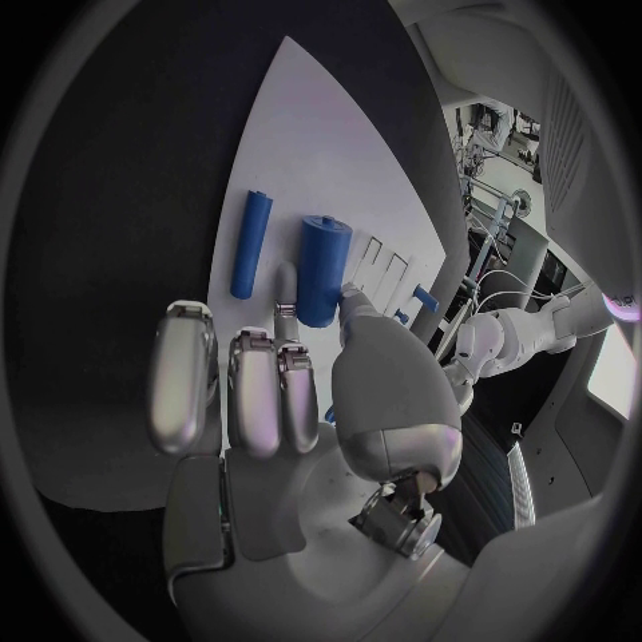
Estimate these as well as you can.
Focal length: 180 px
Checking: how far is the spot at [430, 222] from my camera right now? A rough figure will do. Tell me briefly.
21 cm or so.
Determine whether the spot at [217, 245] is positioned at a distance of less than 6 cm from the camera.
No.
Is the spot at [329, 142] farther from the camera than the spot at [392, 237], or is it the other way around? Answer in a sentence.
The spot at [392, 237] sits farther back.
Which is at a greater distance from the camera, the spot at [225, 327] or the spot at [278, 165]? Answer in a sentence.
The spot at [225, 327], it's more distant.
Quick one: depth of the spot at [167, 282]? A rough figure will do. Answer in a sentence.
It's 9 cm away.
